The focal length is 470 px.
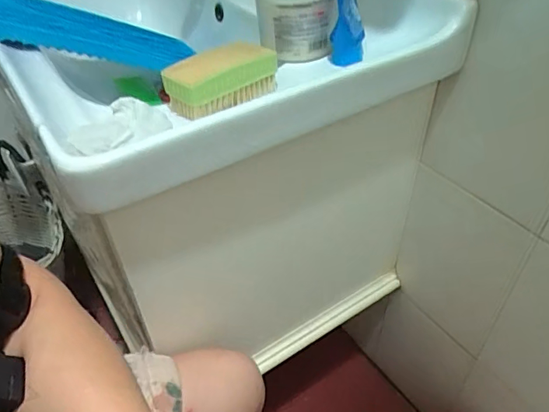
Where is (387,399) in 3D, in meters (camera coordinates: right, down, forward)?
(0.240, 0.409, 0.989)

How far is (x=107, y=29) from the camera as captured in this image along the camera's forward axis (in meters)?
0.751

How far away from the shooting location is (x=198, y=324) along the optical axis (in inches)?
22.51

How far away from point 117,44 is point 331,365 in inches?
31.25

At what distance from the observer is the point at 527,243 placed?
598mm

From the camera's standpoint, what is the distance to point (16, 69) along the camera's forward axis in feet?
1.715

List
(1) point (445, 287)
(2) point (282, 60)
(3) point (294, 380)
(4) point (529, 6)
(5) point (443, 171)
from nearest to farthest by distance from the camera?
(4) point (529, 6), (2) point (282, 60), (5) point (443, 171), (1) point (445, 287), (3) point (294, 380)

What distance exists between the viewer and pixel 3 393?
0.957 feet

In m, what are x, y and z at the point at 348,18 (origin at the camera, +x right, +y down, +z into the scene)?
(0.082, -0.209, 0.520)

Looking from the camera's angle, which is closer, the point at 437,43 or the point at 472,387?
the point at 437,43

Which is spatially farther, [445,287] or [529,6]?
[445,287]

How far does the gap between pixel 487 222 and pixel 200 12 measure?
1.939ft

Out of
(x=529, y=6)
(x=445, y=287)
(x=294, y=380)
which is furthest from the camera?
(x=294, y=380)

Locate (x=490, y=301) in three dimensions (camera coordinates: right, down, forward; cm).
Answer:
(32.8, 14.6, 71.0)

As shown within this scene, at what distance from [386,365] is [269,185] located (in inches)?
27.07

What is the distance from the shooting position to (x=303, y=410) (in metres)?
1.010

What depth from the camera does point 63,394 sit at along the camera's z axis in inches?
11.81

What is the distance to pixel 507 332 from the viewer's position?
69.5 centimetres

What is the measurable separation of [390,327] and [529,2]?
0.678m

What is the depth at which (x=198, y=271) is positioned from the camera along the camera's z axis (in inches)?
20.18

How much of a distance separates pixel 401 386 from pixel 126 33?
87.4 cm

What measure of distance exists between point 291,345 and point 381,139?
370mm

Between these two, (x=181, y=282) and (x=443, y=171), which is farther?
(x=443, y=171)
